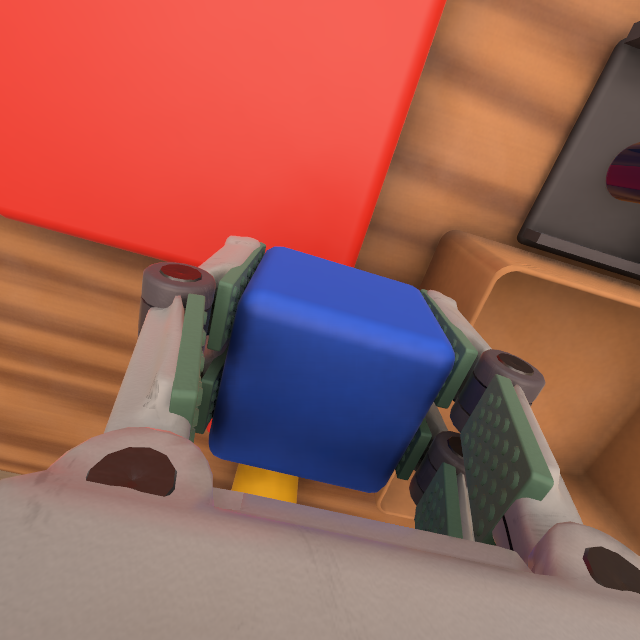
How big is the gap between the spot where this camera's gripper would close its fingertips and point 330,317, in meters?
0.04

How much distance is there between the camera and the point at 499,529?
2.38 inches

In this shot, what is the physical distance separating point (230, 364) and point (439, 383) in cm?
5.6

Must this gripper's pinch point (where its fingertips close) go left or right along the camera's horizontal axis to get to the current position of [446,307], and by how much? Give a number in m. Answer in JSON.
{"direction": "right", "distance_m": 0.040}

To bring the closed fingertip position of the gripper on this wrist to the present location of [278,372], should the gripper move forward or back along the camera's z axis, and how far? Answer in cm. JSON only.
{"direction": "back", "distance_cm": 3.4}

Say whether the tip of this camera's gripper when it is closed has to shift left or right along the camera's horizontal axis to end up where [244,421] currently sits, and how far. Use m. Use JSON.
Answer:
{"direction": "left", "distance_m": 0.024}

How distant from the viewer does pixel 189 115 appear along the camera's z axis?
0.610ft

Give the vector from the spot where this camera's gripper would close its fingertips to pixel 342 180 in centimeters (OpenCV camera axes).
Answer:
(1.0, -8.5, 7.0)

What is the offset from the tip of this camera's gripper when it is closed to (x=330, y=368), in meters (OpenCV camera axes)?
(0.001, 0.004, -0.035)

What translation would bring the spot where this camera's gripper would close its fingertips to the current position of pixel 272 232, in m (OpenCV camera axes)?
(-0.030, -0.060, 0.083)

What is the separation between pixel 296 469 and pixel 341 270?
6.5 centimetres

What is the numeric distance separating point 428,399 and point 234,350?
54 millimetres

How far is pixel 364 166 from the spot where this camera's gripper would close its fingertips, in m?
0.12

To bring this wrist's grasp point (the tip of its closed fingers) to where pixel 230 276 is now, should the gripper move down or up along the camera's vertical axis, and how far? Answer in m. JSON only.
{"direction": "up", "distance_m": 0.020}

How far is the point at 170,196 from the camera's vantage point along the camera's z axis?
8.04 inches

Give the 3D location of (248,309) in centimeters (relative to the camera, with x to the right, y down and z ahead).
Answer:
(-1.7, -0.3, 8.8)

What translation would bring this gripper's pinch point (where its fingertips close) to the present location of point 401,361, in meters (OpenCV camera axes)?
(0.019, 0.002, -0.036)

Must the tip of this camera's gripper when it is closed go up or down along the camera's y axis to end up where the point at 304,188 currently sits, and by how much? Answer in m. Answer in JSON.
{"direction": "up", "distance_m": 0.082}

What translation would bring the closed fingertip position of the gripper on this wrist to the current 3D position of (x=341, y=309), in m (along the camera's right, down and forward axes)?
(0.003, -0.011, -0.036)

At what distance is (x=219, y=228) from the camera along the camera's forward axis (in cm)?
21.2
